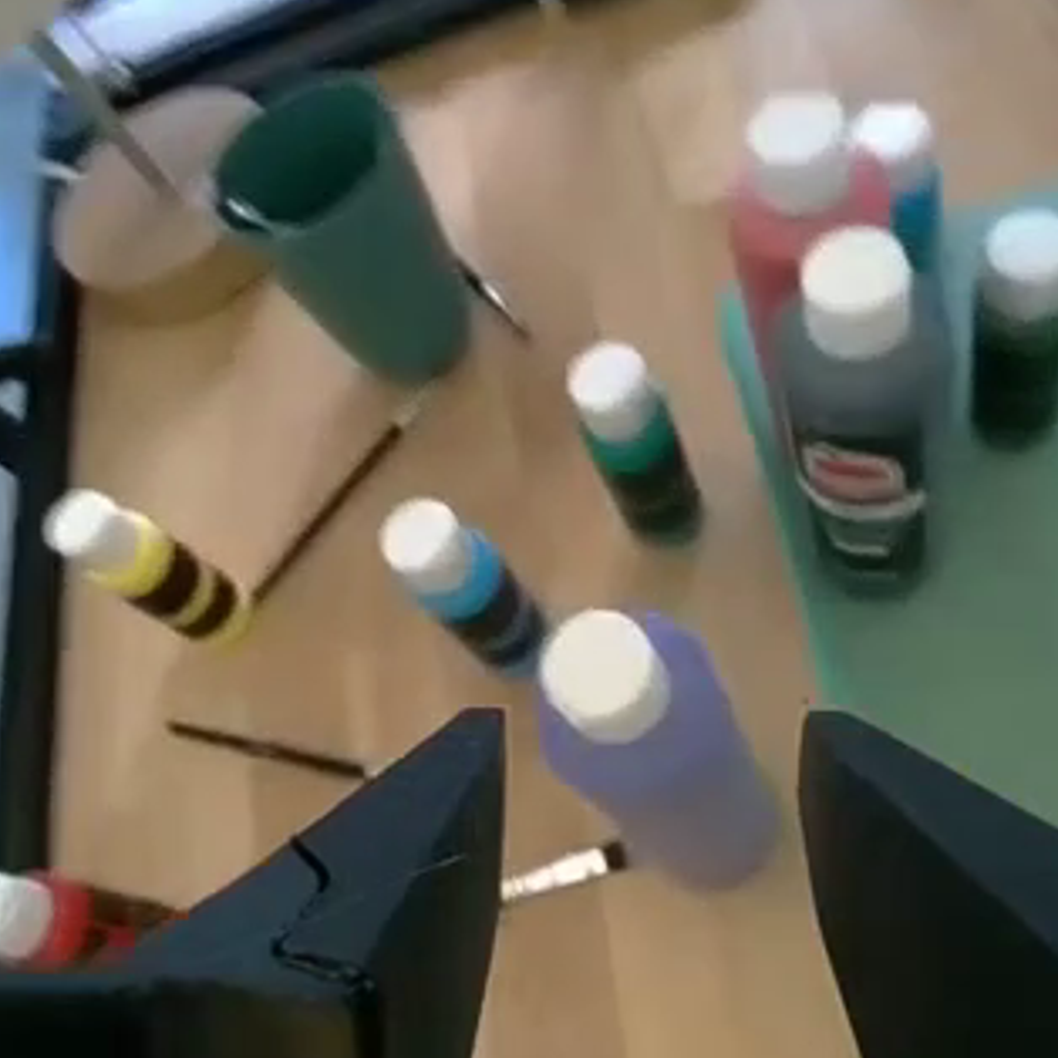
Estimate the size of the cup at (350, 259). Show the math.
Physical span ≈ 13.3 cm
Opposite edges: (277, 98), (407, 383)
Span in pixels = √((407 - 277)² + (383 - 98)²) = 313 px
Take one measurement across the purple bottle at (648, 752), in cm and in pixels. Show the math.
Physical span ≈ 4.7 cm
Opposite edges: (571, 788), (734, 714)
Span in pixels = √((734 - 571)² + (788 - 714)²) = 179 px
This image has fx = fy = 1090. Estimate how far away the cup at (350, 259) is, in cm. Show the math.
Depth = focal length × physical span / span in pixels = 1090 × 13.3 / 313 = 46.3 cm
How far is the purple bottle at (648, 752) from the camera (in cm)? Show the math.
Depth = focal length × physical span / span in pixels = 1090 × 4.7 / 179 = 28.6 cm
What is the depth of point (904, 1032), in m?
0.081
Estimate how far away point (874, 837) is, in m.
0.085
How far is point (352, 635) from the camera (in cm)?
47.7
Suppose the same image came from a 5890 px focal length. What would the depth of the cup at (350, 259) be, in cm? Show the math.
Depth = focal length × physical span / span in pixels = 5890 × 13.3 / 313 = 250.3 cm
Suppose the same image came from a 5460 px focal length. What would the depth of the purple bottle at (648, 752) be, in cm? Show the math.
Depth = focal length × physical span / span in pixels = 5460 × 4.7 / 179 = 143.4 cm
